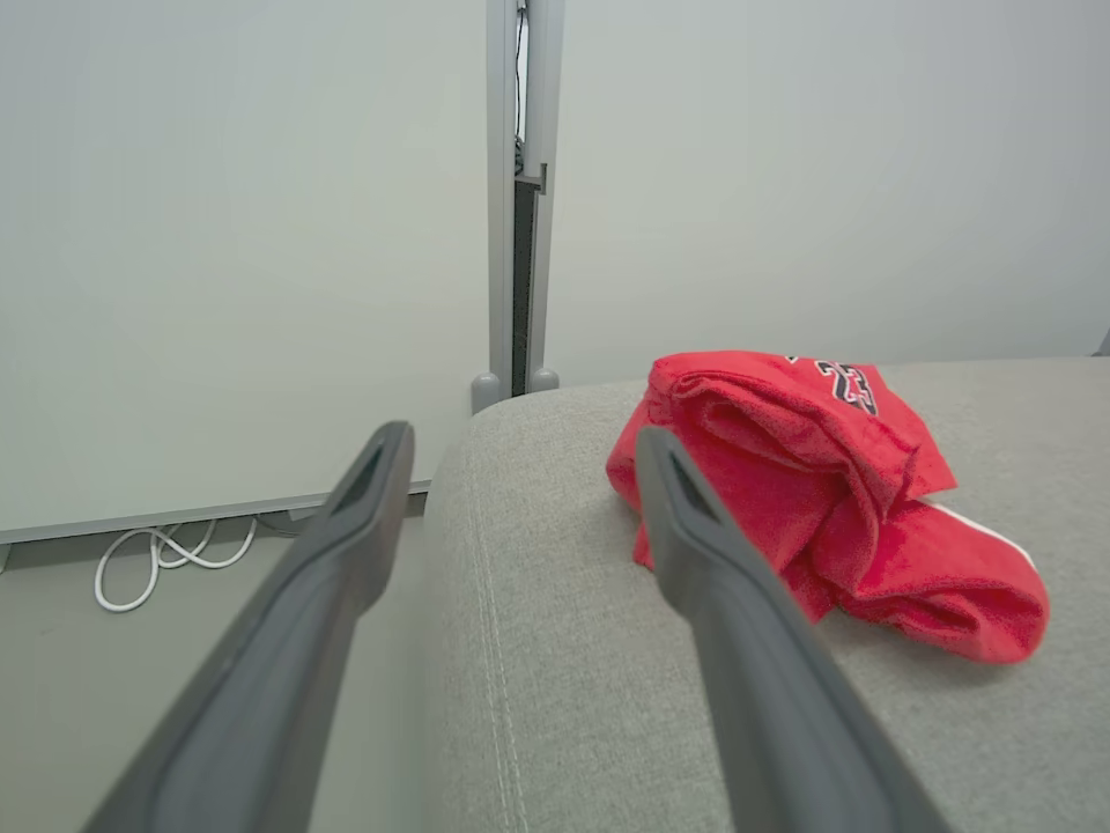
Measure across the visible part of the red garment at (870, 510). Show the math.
True span ≈ 18.2 cm
Edges: (651, 374), (1045, 620)
Span in the image = √((1045 - 651)² + (620 - 374)²) = 464 px
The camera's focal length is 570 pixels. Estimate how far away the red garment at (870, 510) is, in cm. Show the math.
Distance from the camera = focal length × true span / span in the image = 570 × 18.2 / 464 = 22.4 cm
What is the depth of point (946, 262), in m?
0.82
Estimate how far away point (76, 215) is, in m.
0.56
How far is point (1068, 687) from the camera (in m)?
0.21
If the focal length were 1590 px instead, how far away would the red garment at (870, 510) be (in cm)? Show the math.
Distance from the camera = focal length × true span / span in the image = 1590 × 18.2 / 464 = 62.4 cm
